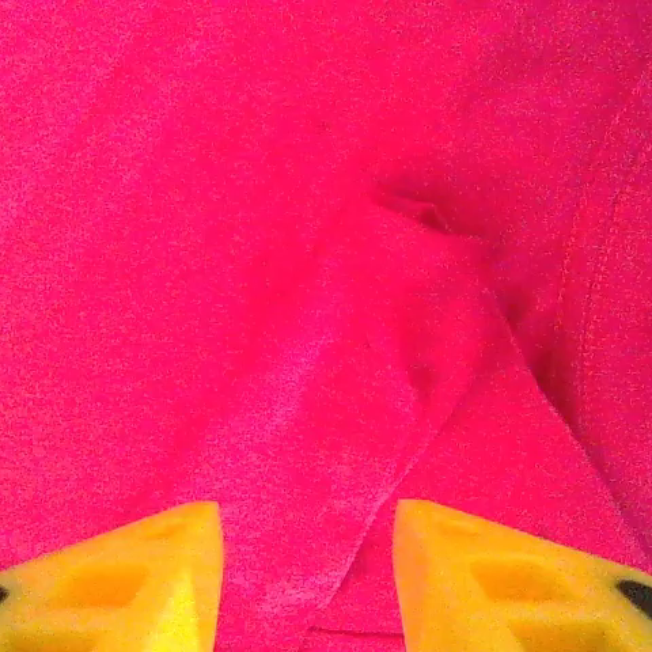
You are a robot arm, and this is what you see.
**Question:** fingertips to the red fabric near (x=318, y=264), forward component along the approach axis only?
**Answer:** ~3.3 in

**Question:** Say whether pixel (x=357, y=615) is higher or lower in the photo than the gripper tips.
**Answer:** lower

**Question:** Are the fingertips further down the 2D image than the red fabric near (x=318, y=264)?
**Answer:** yes

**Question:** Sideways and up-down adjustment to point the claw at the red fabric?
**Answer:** 0.2 in right, 0.7 in up

